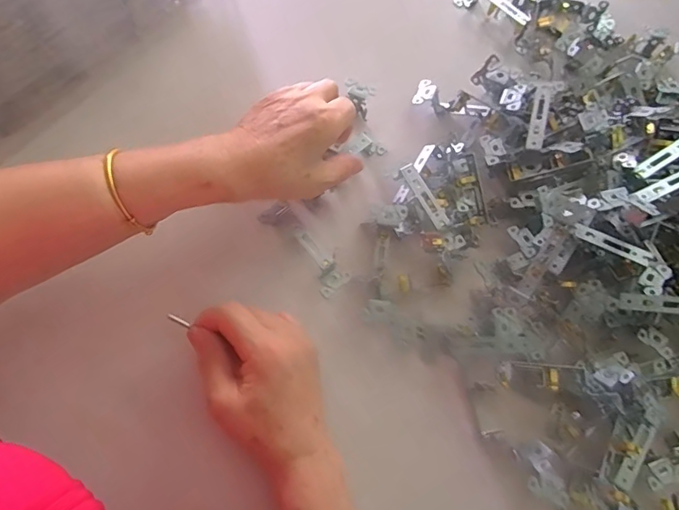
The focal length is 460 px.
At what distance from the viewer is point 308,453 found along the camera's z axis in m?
0.322

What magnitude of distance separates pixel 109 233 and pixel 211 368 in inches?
4.98

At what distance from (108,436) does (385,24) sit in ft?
1.778

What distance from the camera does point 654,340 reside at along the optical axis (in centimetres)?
40.5

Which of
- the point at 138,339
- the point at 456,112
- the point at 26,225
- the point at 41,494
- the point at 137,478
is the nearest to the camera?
the point at 41,494

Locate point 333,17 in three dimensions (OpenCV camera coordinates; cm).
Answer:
(-0.9, -28.9, 57.1)

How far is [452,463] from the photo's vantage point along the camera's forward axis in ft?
1.256

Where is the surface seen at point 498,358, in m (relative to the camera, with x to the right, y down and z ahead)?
(0.132, 0.087, 0.387)

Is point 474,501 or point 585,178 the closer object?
point 474,501

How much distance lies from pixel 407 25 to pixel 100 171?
0.421 metres

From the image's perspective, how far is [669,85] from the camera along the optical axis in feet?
1.661

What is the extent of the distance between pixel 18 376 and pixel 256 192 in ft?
0.850

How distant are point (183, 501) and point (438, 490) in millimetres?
211

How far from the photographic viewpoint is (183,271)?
43.4cm

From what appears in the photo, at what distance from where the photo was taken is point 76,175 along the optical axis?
12.36 inches

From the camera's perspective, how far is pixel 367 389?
40.3cm

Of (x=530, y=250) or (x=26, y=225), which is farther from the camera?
(x=530, y=250)

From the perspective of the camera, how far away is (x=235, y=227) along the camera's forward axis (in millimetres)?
442

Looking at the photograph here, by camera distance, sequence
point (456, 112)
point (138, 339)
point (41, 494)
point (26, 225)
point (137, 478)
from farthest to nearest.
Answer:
point (456, 112), point (138, 339), point (137, 478), point (26, 225), point (41, 494)

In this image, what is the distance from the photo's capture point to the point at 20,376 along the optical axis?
0.381 meters

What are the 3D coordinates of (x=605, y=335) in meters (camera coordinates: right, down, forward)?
(0.239, 0.073, 0.423)

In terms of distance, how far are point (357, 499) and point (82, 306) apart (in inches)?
11.59

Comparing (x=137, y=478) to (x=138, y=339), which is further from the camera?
(x=138, y=339)
